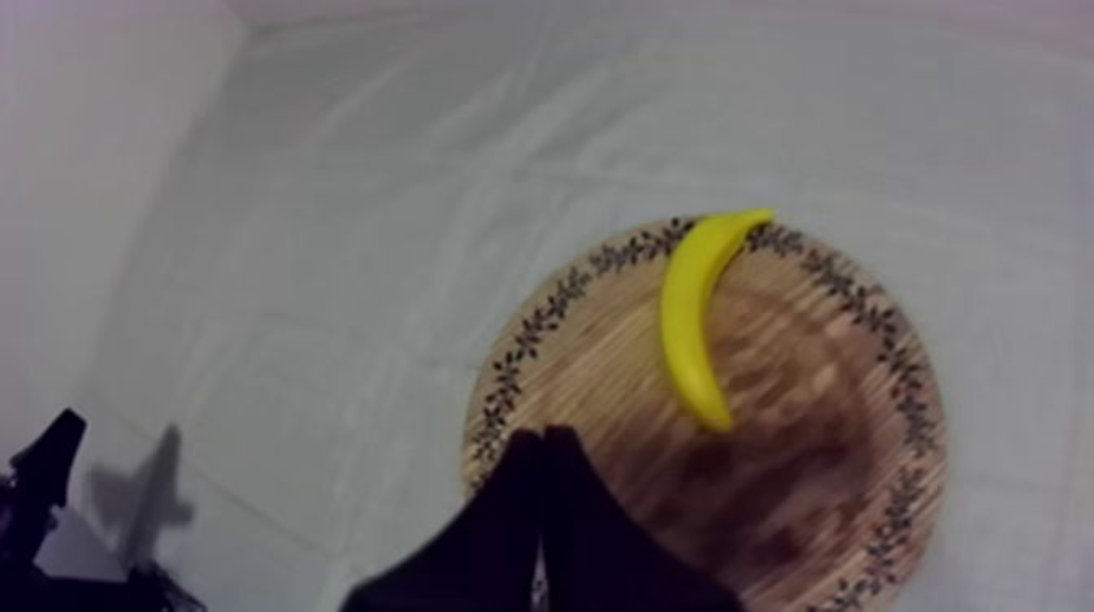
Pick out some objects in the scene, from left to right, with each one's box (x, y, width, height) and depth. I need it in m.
1. round wooden plate: [462, 220, 484, 392], 0.340 m
2. yellow banana: [659, 208, 114, 223], 0.381 m

